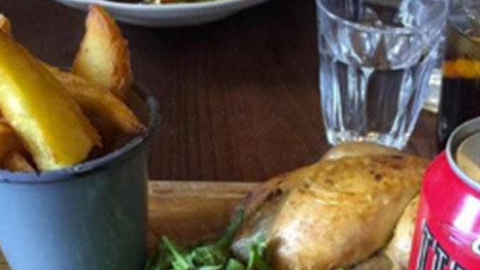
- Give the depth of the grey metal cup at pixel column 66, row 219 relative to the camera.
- roughly 47.9cm
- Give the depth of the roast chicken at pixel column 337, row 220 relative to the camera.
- roughly 49.2cm
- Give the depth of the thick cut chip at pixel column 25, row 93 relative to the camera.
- roughly 43.8cm
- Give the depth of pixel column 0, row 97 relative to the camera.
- roughly 44.0cm
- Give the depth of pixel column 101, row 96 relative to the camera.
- roughly 46.6cm
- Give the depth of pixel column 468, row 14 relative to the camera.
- roughly 60.3cm
